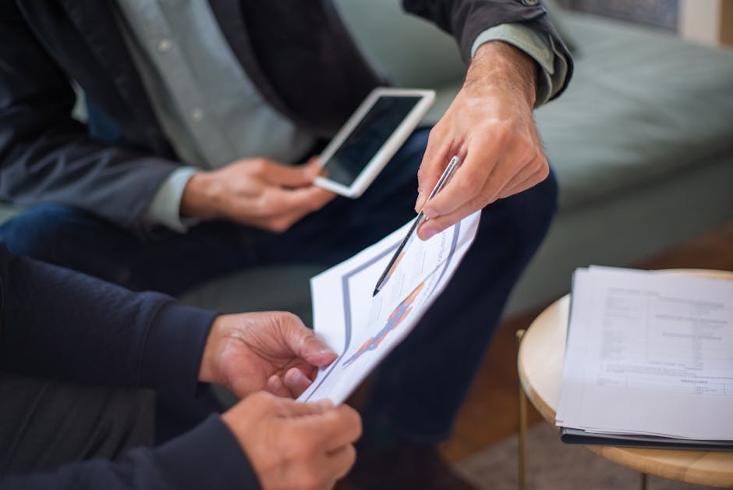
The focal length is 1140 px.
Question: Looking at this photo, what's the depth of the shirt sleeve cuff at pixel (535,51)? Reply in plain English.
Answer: Seen from the camera, the shirt sleeve cuff at pixel (535,51) lies at a depth of 1.25m.

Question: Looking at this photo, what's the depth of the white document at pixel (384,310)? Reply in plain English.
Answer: Seen from the camera, the white document at pixel (384,310) lies at a depth of 1.12m.

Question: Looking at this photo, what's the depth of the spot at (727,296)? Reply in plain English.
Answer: Seen from the camera, the spot at (727,296) lies at a depth of 1.28m.

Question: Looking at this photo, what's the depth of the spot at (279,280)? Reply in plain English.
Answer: Seen from the camera, the spot at (279,280) lies at a depth of 1.71m.

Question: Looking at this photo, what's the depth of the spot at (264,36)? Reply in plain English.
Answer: Seen from the camera, the spot at (264,36) lies at a depth of 1.60m.

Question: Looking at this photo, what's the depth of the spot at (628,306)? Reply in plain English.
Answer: Seen from the camera, the spot at (628,306) lies at a depth of 1.28m.

